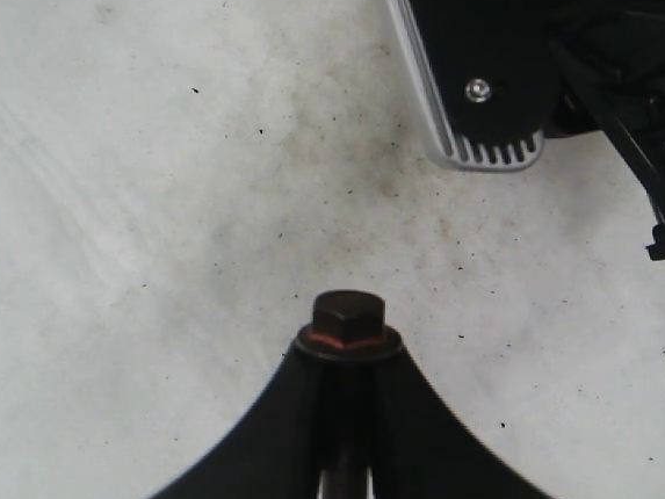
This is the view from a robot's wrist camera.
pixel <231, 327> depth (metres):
0.24
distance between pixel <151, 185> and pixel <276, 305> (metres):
0.07
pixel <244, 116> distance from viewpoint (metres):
0.25
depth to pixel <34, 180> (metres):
0.24
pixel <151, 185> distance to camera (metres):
0.24
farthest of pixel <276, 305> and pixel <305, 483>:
pixel <276, 305>
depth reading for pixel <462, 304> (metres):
0.25
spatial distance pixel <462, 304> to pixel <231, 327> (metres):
0.10
